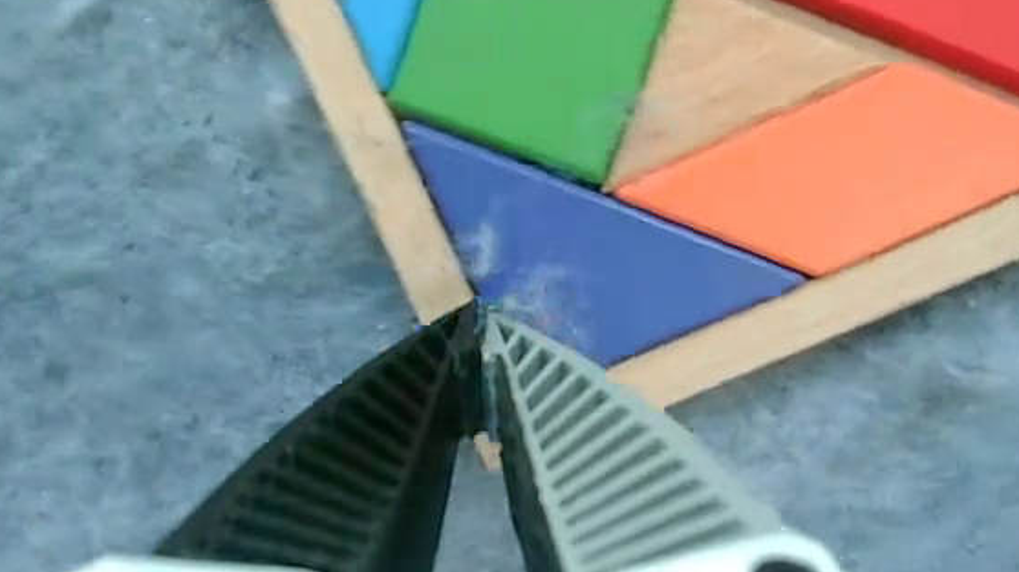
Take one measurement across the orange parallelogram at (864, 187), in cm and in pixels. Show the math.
Actual size ≈ 2.6 cm
Edges: (823, 94), (891, 248)
Size in the image = √((891 − 823)² + (248 − 94)²) = 168 px
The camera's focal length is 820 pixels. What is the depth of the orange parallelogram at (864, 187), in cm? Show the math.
Depth = focal length × actual size / size in the image = 820 × 2.6 / 168 = 12.7 cm
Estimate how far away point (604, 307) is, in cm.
13.2
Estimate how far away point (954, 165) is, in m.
0.128
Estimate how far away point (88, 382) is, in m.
0.138
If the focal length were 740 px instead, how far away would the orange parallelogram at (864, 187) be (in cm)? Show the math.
Depth = focal length × actual size / size in the image = 740 × 2.6 / 168 = 11.5 cm
